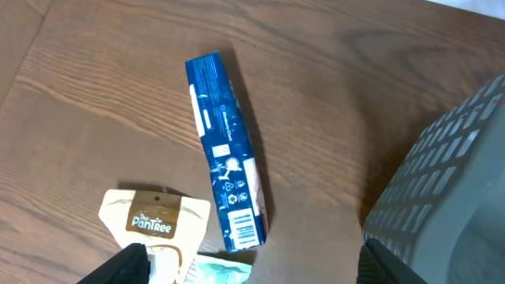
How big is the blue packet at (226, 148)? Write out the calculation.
Real size ~ 26.2 cm
Opposite edges: (204, 55), (250, 247)
Apparent size = sqrt((250 - 204)**2 + (247 - 55)**2) = 197 px
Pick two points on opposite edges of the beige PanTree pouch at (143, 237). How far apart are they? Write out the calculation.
Real size ~ 12.7 cm
Opposite edges: (110, 231), (197, 249)
Apparent size = sqrt((197 - 110)**2 + (249 - 231)**2) = 89 px
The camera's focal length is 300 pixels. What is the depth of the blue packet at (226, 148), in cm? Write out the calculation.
Depth = focal length * real size / apparent size = 300 * 26.2 / 197 = 39.9 cm
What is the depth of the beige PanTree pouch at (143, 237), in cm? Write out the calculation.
Depth = focal length * real size / apparent size = 300 * 12.7 / 89 = 42.8 cm
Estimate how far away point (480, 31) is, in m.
0.46
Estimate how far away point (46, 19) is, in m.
0.55
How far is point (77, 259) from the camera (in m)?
0.47
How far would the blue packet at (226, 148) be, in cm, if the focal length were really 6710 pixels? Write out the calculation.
Depth = focal length * real size / apparent size = 6710 * 26.2 / 197 = 892.4 cm
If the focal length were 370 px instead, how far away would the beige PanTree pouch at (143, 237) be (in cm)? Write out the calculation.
Depth = focal length * real size / apparent size = 370 * 12.7 / 89 = 52.8 cm
